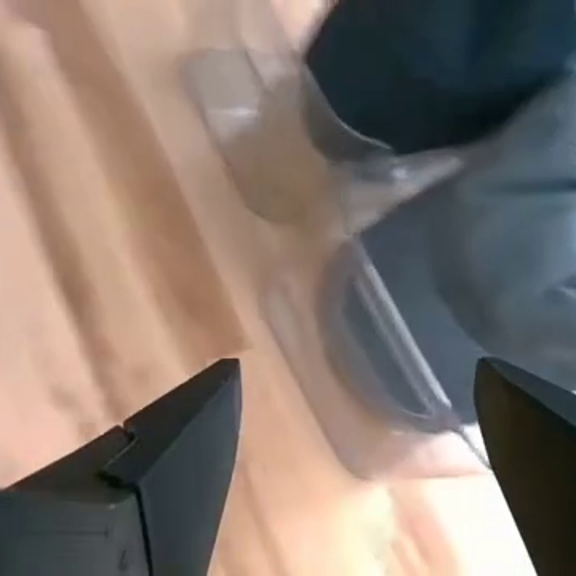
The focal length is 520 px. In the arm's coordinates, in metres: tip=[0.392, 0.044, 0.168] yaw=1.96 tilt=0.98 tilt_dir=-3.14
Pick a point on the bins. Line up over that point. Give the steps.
Bins: at (357, 466)
Going straight down, the gripper lands at: (157, 492)
Error right in the image ≈ 0.119 m
Error up in the image ≈ 0.025 m
Image right, in the arm's axes = (cos(yaw), sin(yaw)) = (cos(1.96), sin(1.96)) = (-0.379, 0.925)
Image up, in the arm's axes = (-sin(yaw), cos(yaw)) = (-0.925, -0.379)
Move = error right × image right + error up × image up = 0.119 × (-0.379, 0.925) + 0.025 × (-0.925, -0.379) = (-0.068, 0.101) m
Goal = tip + move = (0.392, 0.044) + (-0.068, 0.101) = (0.324, 0.145) m
Length of the move = √((-0.068)² + 0.101²) = 0.122 m
Lined up already (within 0.02 m)? 0.122 ≥ 0.02, so no
